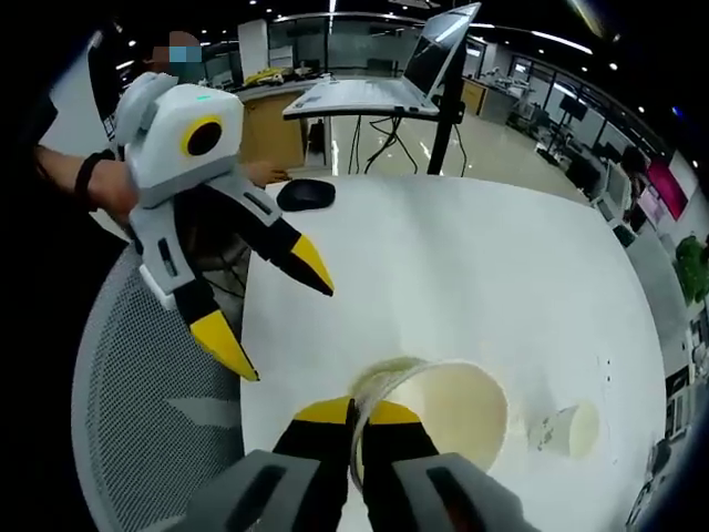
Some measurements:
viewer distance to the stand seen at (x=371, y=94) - 34.5 centimeters
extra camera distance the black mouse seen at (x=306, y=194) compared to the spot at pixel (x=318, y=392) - 13.4 centimeters
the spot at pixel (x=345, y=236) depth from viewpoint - 33.8 centimeters
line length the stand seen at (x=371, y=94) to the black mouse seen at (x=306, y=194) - 25.1 centimeters
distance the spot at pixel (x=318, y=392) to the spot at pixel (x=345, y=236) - 21.8 centimeters
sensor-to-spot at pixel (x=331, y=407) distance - 9.4 centimeters
